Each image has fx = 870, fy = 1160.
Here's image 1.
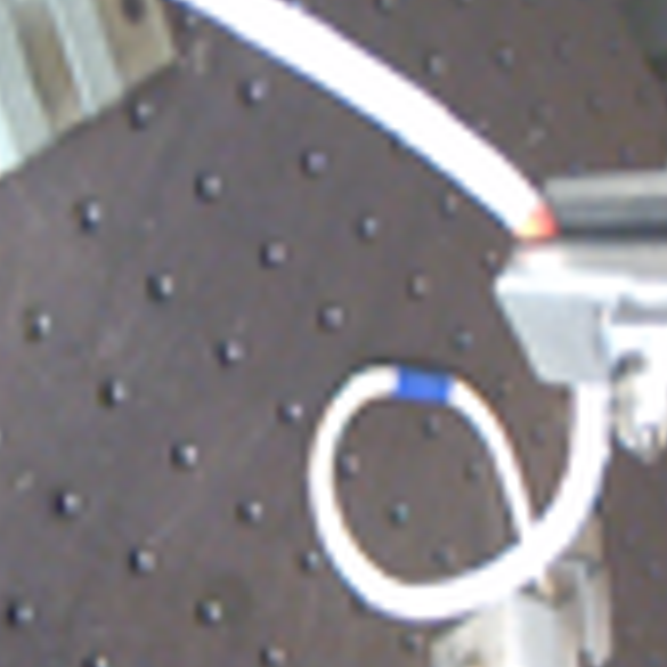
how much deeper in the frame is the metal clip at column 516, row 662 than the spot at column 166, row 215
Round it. 8 cm.
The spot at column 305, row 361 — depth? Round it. 26 cm.
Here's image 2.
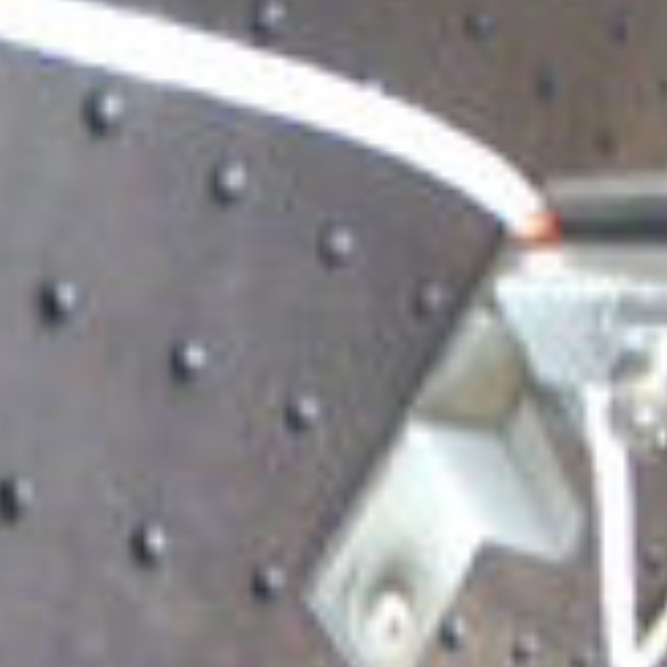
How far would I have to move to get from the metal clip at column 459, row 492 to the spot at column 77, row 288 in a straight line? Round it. 9 cm.
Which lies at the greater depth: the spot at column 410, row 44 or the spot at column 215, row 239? The spot at column 410, row 44.
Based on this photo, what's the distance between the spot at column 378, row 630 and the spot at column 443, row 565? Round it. 2 cm.
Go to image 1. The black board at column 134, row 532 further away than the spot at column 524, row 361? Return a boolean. False
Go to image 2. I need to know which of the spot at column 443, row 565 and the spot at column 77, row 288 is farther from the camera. The spot at column 443, row 565.
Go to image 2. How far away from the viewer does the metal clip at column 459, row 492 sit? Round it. 18 cm.
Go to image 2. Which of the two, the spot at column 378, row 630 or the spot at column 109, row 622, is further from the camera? The spot at column 378, row 630.
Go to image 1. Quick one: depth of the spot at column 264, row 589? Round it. 25 cm.
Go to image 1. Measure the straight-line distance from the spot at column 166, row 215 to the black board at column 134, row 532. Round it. 6 cm.
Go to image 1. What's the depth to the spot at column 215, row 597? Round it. 24 cm.
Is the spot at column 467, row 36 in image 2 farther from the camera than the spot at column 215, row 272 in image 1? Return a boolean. False
